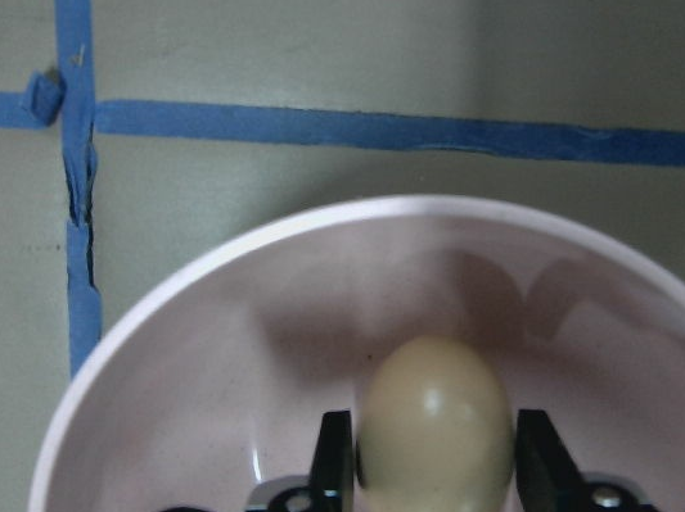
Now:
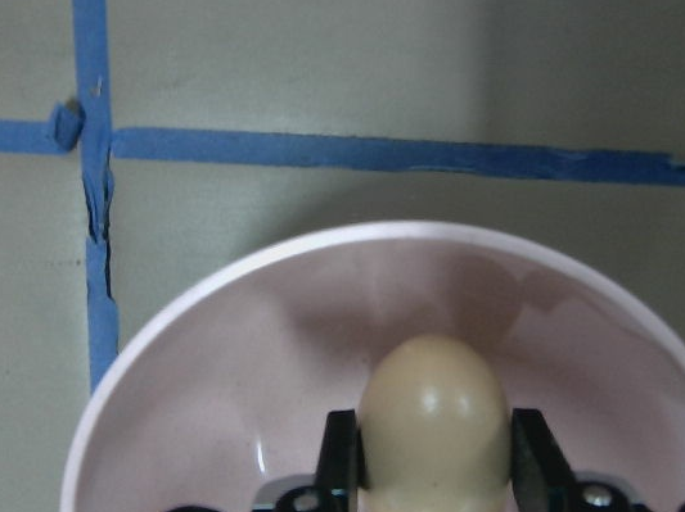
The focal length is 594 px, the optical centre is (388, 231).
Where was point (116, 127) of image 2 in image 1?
[99, 99]
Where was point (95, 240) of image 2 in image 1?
[77, 223]
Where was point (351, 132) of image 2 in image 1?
[356, 107]
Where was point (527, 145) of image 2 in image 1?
[547, 123]
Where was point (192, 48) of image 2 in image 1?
[183, 13]
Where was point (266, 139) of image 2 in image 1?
[264, 114]
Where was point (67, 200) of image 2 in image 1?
[46, 180]
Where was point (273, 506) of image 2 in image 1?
on the gripper
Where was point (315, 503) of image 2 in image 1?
on the gripper
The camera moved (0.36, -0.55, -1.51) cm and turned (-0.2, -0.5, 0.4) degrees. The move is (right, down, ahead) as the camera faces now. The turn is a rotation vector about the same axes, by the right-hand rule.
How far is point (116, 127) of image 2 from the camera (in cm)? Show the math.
Same point in image 1: (99, 99)
Lens distortion: small
With the camera's turn undone = (99, 99) rotated by (0.2, 0.5, -0.4) degrees = (104, 99)
Disparity in y = 99 - 127 = -28 px
Pixels from centre = 99 - 231 = -132 px
Depth = (focal length * move down - pixels from centre * move ahead) / disparity = (594 * (-0.55) - (-132) * (-1.51)) / (-28) = (-326.7 - 199.32) / (-28) = -526.02 / (-28) = 18.8 cm
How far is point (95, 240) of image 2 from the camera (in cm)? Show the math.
Same point in image 1: (77, 223)
Lens distortion: small
With the camera's turn undone = (77, 223) rotated by (0.2, 0.5, -0.4) degrees = (84, 223)
Disparity in y = 223 - 240 = -17 px
Pixels from centre = 223 - 231 = -8 px
Depth = (focal length * move down - pixels from centre * move ahead) / disparity = (594 * (-0.55) - (-8) * (-1.51)) / (-17) = (-326.7 - 12.08) / (-17) = -338.78 / (-17) = 19.9 cm
